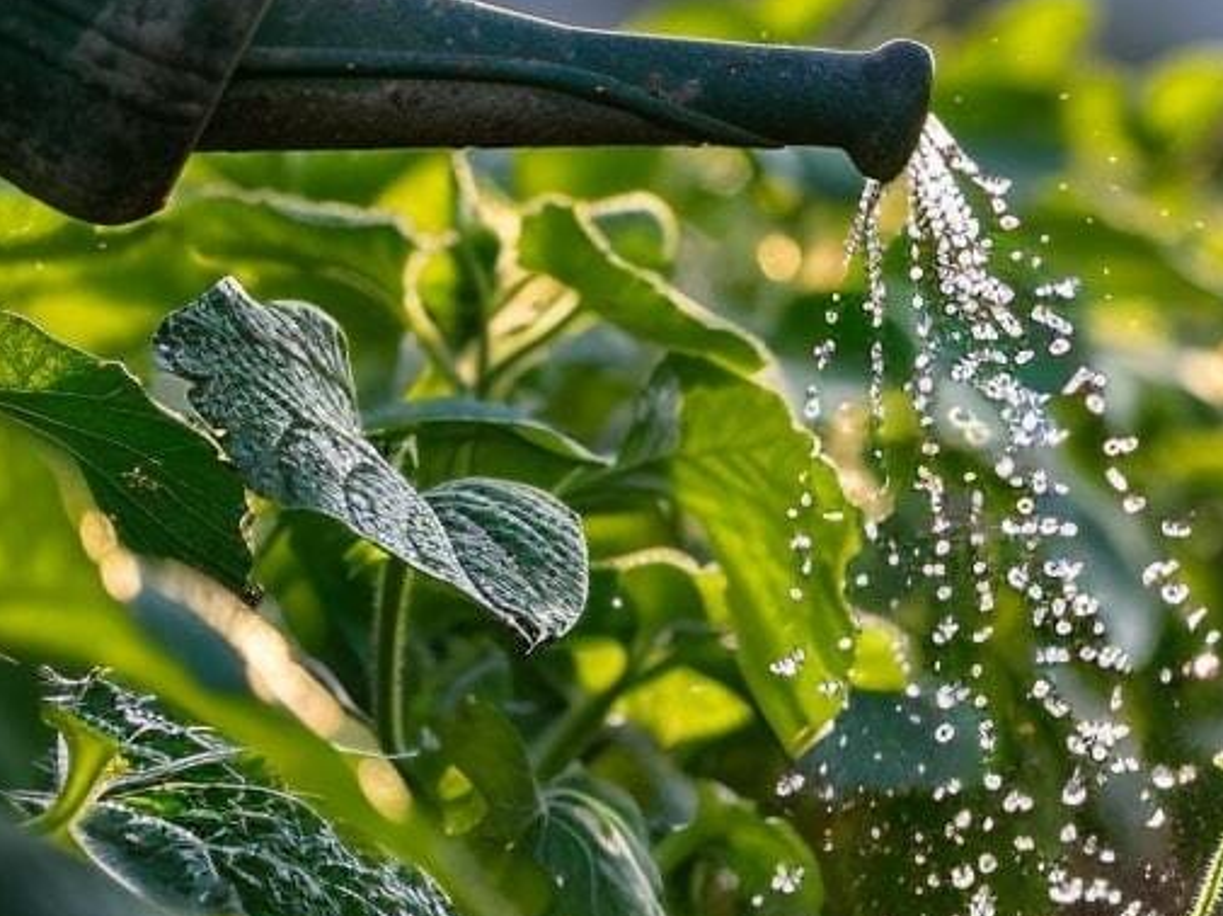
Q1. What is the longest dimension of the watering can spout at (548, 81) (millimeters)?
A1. The estimated length of the watering can spout at (548, 81) is 184 mm.

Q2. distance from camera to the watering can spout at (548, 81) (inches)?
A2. The distance between the lens and the watering can spout at (548, 81) is 53 in.

